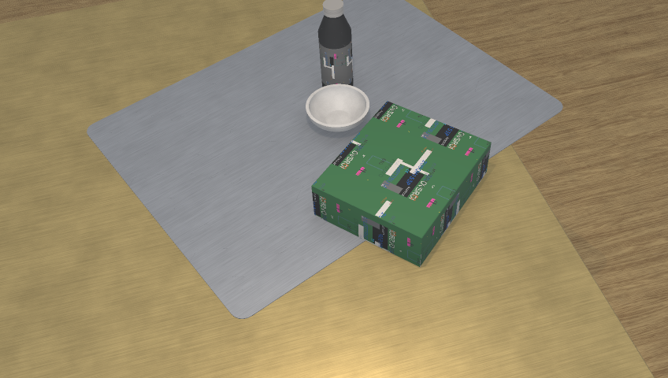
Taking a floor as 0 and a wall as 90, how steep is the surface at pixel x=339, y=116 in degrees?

0°

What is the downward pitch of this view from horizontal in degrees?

49°

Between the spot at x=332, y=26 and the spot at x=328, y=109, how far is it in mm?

128 mm

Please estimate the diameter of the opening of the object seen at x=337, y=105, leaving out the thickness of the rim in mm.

86 mm

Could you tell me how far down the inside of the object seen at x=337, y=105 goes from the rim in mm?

28 mm

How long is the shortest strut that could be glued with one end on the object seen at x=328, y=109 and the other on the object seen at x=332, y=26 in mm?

9 mm

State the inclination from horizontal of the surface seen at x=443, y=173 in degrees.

0°

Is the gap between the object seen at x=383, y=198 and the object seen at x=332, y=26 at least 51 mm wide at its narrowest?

Yes

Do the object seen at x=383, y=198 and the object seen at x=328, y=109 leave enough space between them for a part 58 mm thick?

No

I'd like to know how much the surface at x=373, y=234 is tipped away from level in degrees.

90°

